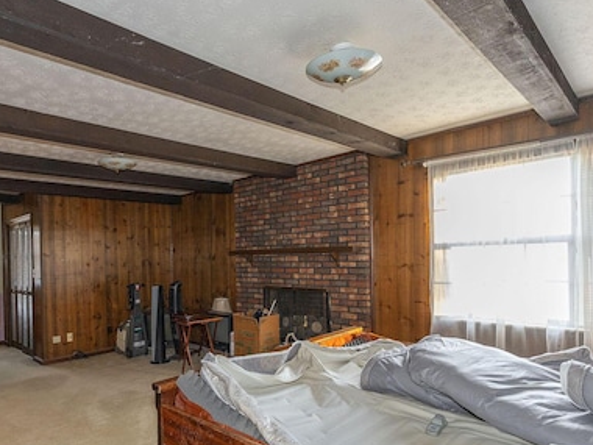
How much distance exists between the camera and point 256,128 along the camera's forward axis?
3.60m

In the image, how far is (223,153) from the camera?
4.17m

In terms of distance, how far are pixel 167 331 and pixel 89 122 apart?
3452 millimetres

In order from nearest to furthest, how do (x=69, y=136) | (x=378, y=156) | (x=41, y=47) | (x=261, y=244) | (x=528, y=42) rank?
1. (x=41, y=47)
2. (x=528, y=42)
3. (x=69, y=136)
4. (x=378, y=156)
5. (x=261, y=244)

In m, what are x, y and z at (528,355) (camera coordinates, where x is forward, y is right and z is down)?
(3.49, 1.75, 1.05)

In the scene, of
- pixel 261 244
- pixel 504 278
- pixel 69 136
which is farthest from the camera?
pixel 261 244

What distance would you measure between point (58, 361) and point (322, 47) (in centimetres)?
507

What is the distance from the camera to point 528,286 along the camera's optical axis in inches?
140

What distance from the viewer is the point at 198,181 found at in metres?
5.46

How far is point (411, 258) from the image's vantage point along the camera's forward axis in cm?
414

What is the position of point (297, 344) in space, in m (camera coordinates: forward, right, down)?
(2.35, -0.01, 0.71)

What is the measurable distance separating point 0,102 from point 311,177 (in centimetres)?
316

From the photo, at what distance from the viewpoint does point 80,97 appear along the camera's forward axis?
2.60 metres

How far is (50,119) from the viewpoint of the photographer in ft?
9.19

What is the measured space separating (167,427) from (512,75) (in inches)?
100

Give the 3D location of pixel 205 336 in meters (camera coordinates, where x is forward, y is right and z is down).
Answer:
(5.59, -1.32, 1.63)

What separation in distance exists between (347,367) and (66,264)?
4572 mm

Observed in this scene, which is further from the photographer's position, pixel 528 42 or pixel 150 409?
pixel 150 409

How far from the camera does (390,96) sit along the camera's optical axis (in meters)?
3.08

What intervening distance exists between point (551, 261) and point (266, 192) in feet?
9.86

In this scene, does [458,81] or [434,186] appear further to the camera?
[434,186]

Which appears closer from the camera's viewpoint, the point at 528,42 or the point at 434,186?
the point at 528,42

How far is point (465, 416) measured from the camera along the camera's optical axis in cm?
177
